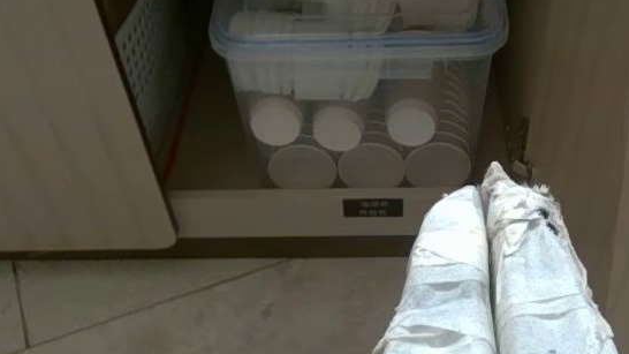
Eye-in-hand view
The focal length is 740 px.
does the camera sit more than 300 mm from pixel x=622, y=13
yes
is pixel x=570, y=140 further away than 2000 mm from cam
no
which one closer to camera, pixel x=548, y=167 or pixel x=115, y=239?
pixel x=548, y=167
